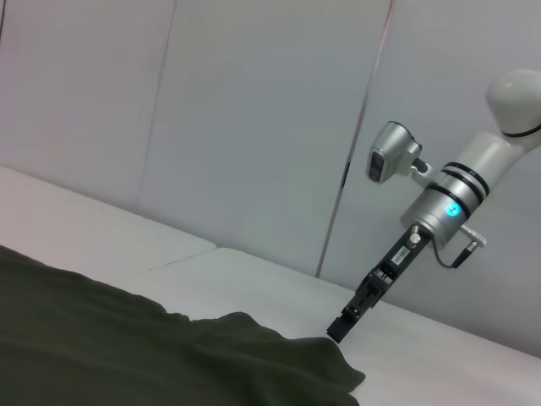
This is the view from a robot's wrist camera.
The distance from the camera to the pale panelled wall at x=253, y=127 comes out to 85.0 cm.
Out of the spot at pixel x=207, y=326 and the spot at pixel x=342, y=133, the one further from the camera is the spot at pixel x=342, y=133.
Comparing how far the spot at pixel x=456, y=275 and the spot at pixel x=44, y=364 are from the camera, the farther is the spot at pixel x=456, y=275.
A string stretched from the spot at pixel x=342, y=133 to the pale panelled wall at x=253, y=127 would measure 15.1 cm.
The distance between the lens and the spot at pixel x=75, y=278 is 58.1 cm.
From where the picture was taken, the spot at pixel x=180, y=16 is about 86.7 cm away.
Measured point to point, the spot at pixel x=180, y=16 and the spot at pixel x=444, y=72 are 43.5 cm apart.
